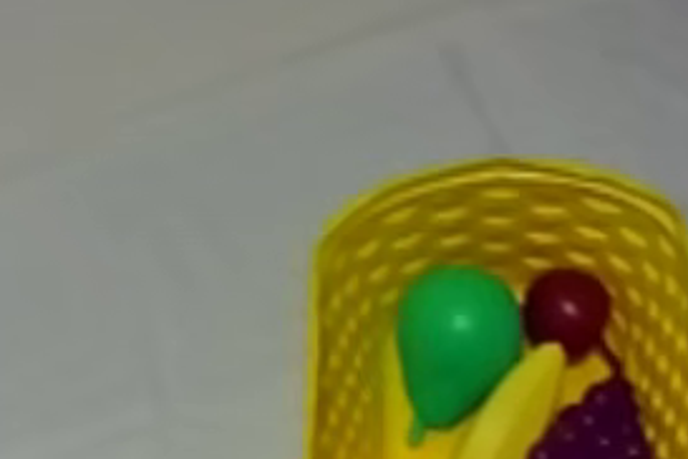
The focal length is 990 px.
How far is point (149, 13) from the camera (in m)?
0.561
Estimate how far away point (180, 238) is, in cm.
57.3
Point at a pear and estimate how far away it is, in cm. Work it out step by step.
Location: (454, 336)
Edge pixels: (458, 266), (458, 422)
Size in the image = 422 - 266 = 156 px
True size: about 7.7 cm
Distance = focal length * true size / size in the image = 990 * 7.7 / 156 = 48.9 cm
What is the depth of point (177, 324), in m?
0.548
